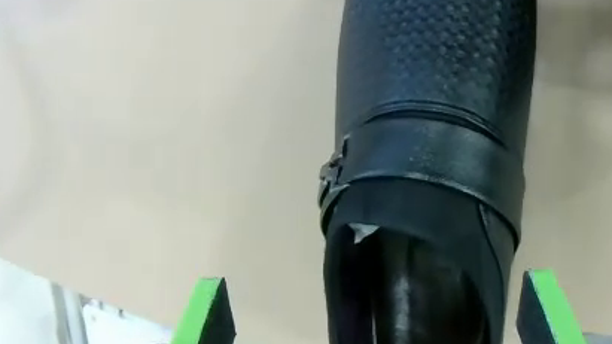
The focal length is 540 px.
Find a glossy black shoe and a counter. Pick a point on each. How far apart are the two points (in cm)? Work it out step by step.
Glossy black shoe: at (434, 61), depth ≈ 19.2 cm
Counter: at (113, 61), depth ≈ 31.0 cm
Gap across the image ≈ 18.2 cm
Depth gap = 31.0 - 19.2 = 11.8 cm
Straight-line distance = sqrt(gap across the image^2 + depth gap^2) = sqrt(18.2^2 + 11.8^2) = 21.7 cm
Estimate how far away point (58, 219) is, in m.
0.348
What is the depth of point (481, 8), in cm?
19.6
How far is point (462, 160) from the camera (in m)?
0.176
